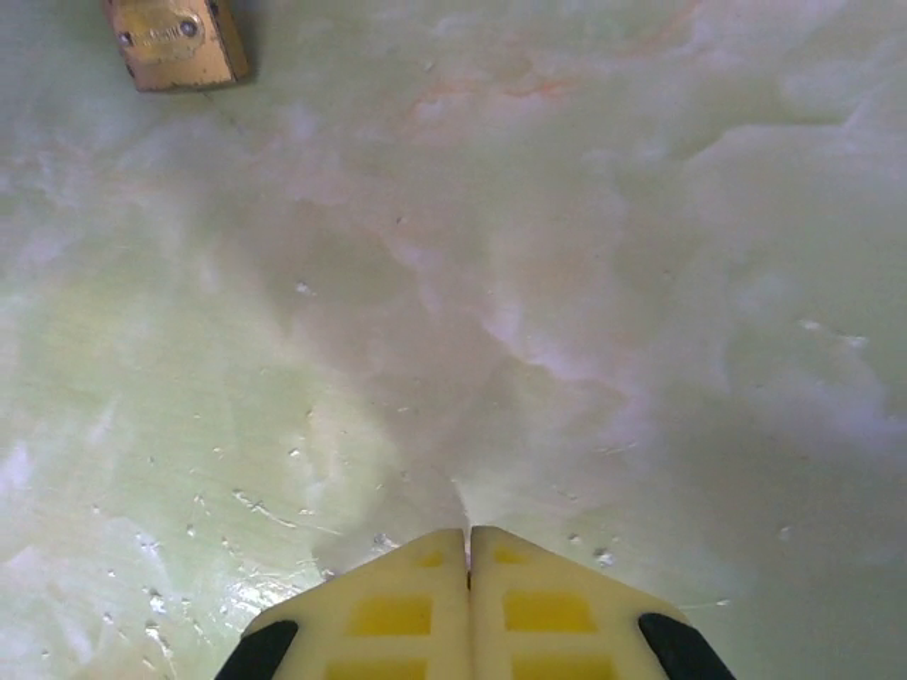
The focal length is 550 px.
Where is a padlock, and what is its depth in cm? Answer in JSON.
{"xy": [177, 43], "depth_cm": 12.2}
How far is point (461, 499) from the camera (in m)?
0.105
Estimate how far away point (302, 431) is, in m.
0.116
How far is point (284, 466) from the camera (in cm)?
11.6
